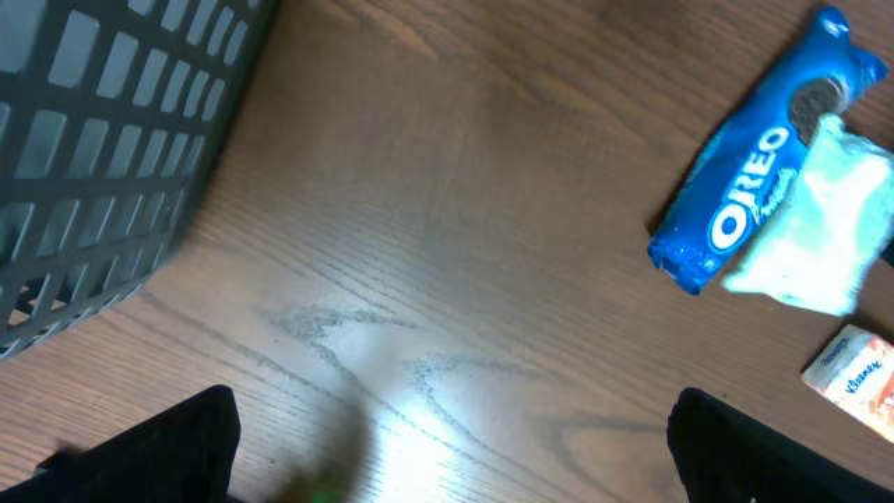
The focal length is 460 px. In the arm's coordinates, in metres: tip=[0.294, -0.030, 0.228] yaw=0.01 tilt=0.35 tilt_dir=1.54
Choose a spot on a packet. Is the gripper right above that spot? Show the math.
Packet: pixel (749, 161)
Spot straight below the gripper: (443, 263)
Offset right in the image ≈ 0.198 m
Offset up in the image ≈ 0.074 m
Image right, in the arm's axes = (cos(yaw), sin(yaw)) = (cos(0.01), sin(0.01)) = (1.000, 0.010)
Image up, in the arm's axes = (-sin(yaw), cos(yaw)) = (-0.010, 1.000)
Move = offset right × image right + offset up × image up = 0.198 × (1.000, 0.010) + 0.074 × (-0.010, 1.000) = (0.197, 0.076) m
New position = tip + move = (0.294, -0.030) + (0.197, 0.076) = (0.491, 0.046) m
Distance to move = √(0.197² + 0.076²) = 0.211 m
Lined up (within 0.02 m)? 0.211 ≥ 0.02, so no
